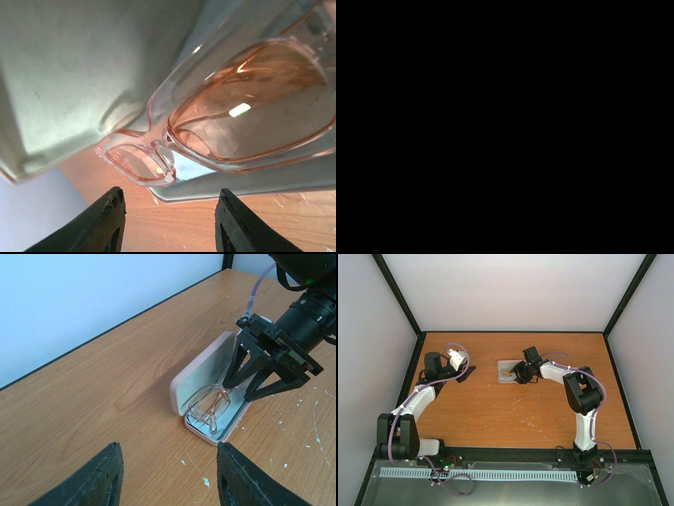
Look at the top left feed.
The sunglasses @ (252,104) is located 5.4 centimetres from the end effector's fingertips.
